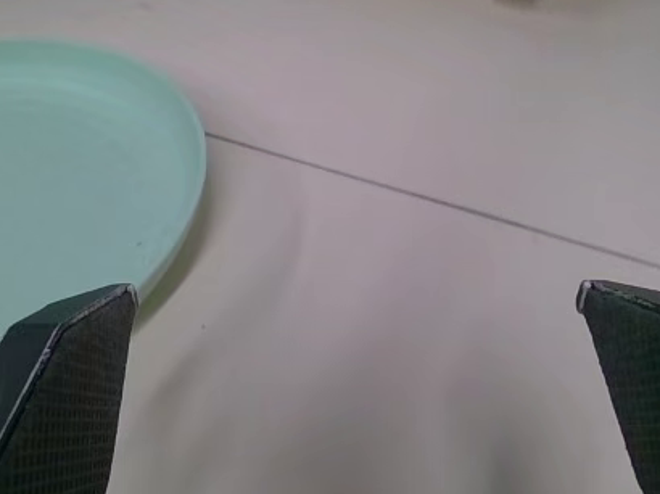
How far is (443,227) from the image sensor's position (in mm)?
223

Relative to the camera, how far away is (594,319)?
10.5cm

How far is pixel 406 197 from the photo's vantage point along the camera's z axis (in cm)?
23.4

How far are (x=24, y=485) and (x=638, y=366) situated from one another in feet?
0.265

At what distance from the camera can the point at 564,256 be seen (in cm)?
21.6

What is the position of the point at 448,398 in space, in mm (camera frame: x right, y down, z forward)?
(31, 40, 168)

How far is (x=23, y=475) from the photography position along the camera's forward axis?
0.198 ft

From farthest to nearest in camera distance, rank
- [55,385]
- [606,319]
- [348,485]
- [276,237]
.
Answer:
[276,237]
[348,485]
[606,319]
[55,385]

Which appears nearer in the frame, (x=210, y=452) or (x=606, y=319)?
(x=606, y=319)

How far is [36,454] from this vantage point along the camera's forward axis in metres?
0.063

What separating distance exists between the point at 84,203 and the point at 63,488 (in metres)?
0.158

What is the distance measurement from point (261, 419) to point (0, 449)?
107 millimetres

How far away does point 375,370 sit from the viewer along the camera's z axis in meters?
0.175

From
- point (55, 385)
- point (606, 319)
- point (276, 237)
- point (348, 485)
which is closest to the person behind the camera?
point (55, 385)

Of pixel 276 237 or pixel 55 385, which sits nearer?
pixel 55 385

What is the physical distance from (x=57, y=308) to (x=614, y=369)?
0.082m

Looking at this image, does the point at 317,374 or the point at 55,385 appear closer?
the point at 55,385

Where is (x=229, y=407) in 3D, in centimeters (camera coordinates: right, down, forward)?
(-2.6, 4.2, 16.2)

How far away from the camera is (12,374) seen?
0.066m

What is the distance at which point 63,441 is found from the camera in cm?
6.9

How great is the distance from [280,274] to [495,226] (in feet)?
0.255

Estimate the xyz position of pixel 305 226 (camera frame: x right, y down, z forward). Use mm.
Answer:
(-9, -7, 218)

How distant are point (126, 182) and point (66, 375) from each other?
6.20 inches
